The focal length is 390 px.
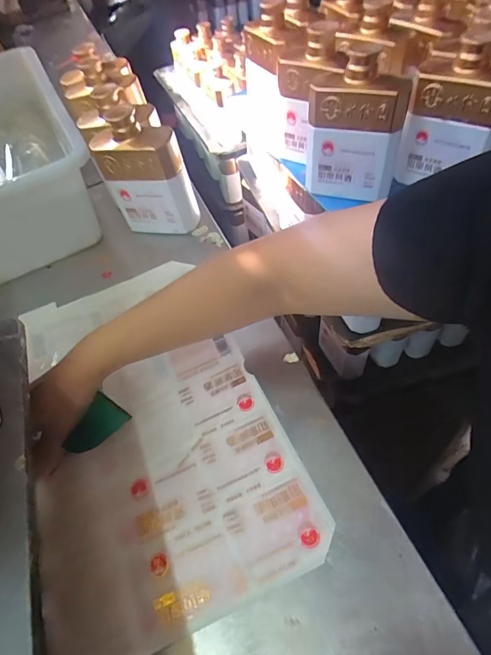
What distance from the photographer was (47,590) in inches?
12.86

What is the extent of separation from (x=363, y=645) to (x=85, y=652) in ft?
0.693

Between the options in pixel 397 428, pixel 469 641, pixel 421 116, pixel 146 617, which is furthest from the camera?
pixel 397 428

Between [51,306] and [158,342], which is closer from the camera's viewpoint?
[158,342]

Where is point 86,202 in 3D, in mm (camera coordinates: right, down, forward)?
(-223, -176, 551)

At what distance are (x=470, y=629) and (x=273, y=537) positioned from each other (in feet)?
0.501

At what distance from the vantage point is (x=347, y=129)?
46.1cm

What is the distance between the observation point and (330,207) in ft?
1.809

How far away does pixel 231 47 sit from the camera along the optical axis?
100.7 cm

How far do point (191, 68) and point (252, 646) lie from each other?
113.8cm

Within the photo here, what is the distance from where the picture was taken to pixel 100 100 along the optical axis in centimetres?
50.2

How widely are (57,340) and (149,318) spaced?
0.681 ft

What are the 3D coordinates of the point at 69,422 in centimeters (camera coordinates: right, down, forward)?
(-16.7, 9.0, 37.2)

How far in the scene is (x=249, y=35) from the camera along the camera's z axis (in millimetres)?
577

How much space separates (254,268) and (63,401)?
218mm

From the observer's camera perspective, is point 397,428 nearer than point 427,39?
No

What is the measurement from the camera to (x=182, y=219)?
558mm

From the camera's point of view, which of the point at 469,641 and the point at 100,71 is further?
the point at 100,71

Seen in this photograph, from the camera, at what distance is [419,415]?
82.7 cm

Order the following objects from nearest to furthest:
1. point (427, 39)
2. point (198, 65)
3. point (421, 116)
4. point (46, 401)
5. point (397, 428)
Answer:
point (46, 401)
point (421, 116)
point (427, 39)
point (397, 428)
point (198, 65)

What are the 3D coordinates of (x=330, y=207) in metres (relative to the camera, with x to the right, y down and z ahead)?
(0.120, -0.169, 0.551)

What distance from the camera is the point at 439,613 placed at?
0.287m

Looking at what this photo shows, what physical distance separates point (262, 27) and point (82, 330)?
48.6cm
